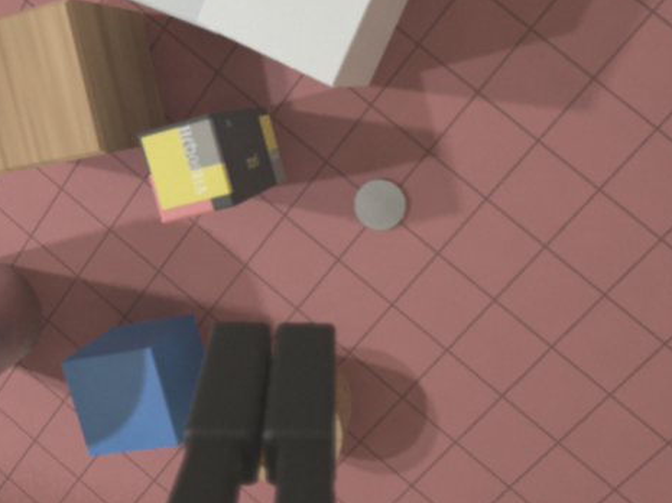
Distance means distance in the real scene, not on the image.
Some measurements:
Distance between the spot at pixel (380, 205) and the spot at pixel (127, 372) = 11cm
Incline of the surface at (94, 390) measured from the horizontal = 0 deg
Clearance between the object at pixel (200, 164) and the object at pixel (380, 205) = 3cm
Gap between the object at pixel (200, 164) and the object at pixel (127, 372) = 5cm
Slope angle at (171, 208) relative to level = 0 deg
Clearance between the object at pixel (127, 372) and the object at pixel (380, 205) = 8cm
